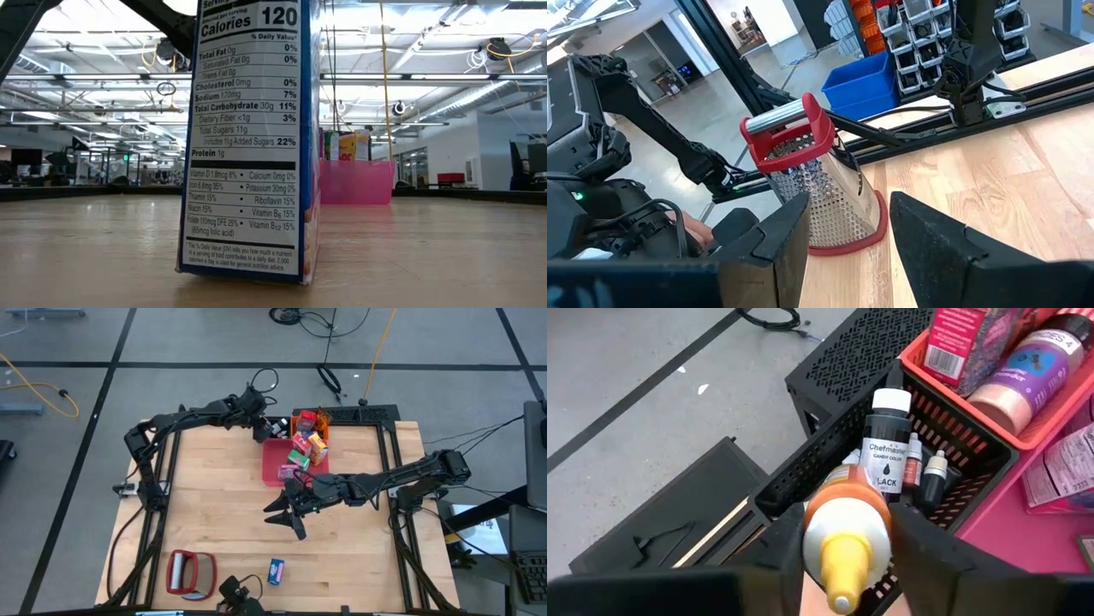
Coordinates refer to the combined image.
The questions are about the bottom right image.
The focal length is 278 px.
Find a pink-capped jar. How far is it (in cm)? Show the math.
Pixel: (1025, 371)
Opposite edges: (1014, 348), (1058, 388)
Span in the image = √((1058 - 1014)² + (388 - 348)²) = 59 px
Physical span ≈ 4.5 cm
Distance from the camera = focal length · physical span / span in the image = 278 · 4.5 / 59 = 21.2 cm
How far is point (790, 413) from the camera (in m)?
1.200
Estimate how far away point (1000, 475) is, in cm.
17.3
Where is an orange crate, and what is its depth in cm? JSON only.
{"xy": [967, 407], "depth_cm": 19.2}
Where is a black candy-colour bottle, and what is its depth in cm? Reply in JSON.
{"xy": [887, 454], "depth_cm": 19.3}
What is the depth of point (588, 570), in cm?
59.1
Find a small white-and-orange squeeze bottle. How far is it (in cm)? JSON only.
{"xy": [841, 532], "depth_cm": 8.1}
